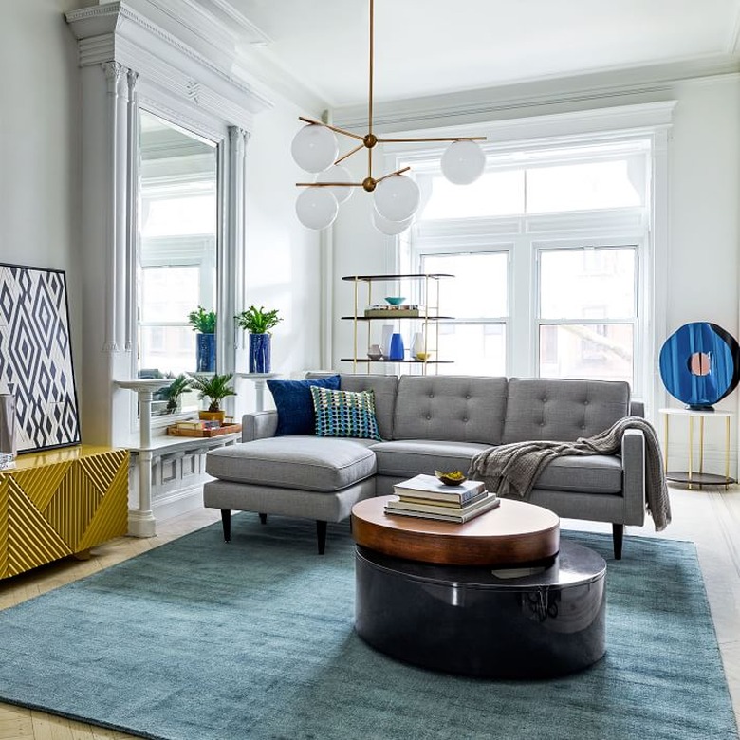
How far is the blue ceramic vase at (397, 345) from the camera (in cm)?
570.3
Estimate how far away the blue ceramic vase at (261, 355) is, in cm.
490.6
